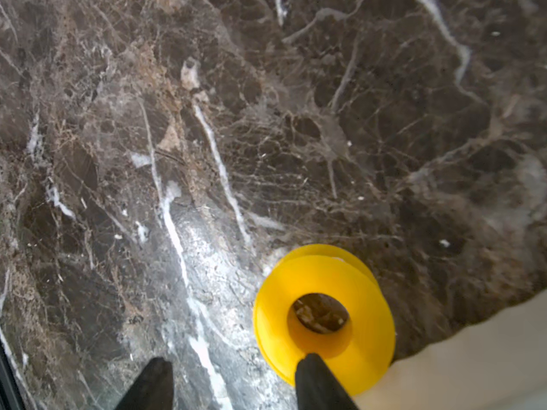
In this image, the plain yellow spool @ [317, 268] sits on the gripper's right.
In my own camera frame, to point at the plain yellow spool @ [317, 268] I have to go up.
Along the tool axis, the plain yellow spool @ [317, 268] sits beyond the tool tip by 3.5 cm.
